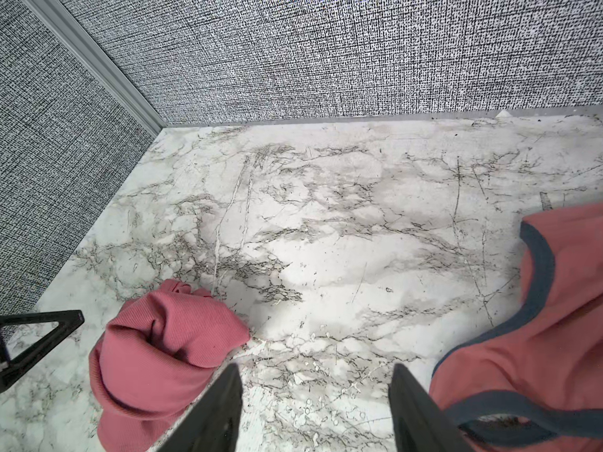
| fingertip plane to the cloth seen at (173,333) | 0.159 m |
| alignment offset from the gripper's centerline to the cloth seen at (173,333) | 0.160 m to the left and 0.148 m down |
